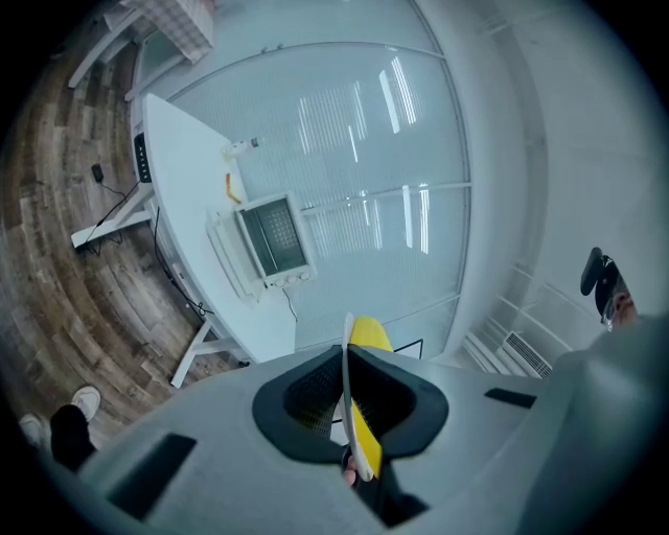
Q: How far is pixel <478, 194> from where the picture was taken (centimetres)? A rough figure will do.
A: Depth: 96 centimetres.
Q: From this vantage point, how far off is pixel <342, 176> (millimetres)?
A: Looks like 815 millimetres.
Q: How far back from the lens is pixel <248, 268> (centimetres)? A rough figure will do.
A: The depth is 63 centimetres.
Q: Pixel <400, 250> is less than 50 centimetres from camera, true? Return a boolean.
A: False
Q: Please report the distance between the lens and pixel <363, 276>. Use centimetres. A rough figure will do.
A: 111 centimetres.
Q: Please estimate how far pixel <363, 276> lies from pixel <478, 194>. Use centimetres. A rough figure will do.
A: Roughly 117 centimetres in a straight line.
